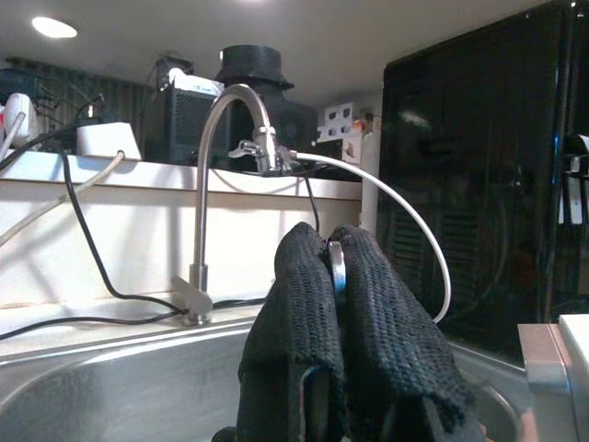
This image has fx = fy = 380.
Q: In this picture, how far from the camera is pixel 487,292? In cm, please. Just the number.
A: 50.9
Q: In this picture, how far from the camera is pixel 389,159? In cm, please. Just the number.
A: 65.0
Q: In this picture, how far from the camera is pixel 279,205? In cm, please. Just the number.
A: 69.0
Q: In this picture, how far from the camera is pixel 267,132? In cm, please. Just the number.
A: 40.5
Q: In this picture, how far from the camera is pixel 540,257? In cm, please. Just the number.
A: 46.0
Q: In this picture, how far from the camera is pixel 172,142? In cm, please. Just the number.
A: 65.2
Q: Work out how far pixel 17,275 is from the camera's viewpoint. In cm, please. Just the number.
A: 47.5
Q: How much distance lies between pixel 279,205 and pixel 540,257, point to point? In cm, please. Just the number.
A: 41.7
